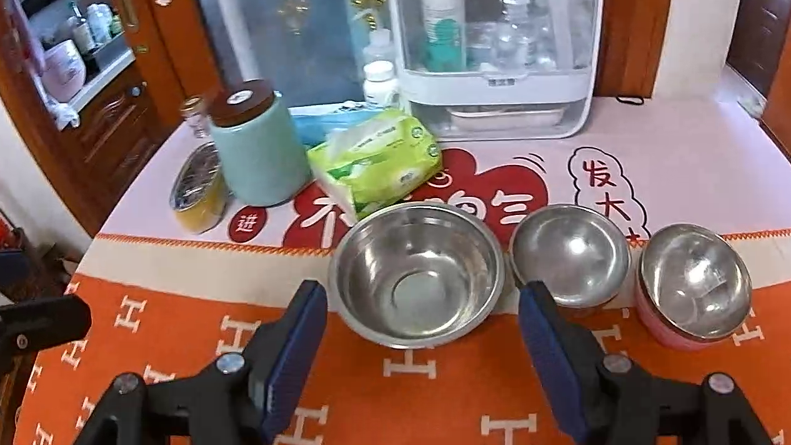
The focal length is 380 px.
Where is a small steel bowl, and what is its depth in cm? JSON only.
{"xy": [415, 274], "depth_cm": 37.3}
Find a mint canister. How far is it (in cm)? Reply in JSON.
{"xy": [263, 159], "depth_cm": 41.9}
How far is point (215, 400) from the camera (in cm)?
6.2
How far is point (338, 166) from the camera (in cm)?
41.3
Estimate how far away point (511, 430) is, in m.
0.25
